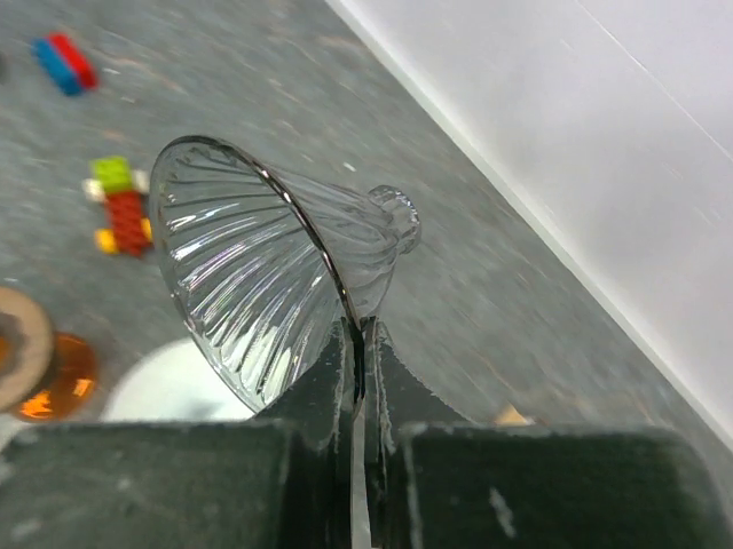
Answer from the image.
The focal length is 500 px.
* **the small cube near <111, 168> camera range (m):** 0.530
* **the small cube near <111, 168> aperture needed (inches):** 1.5
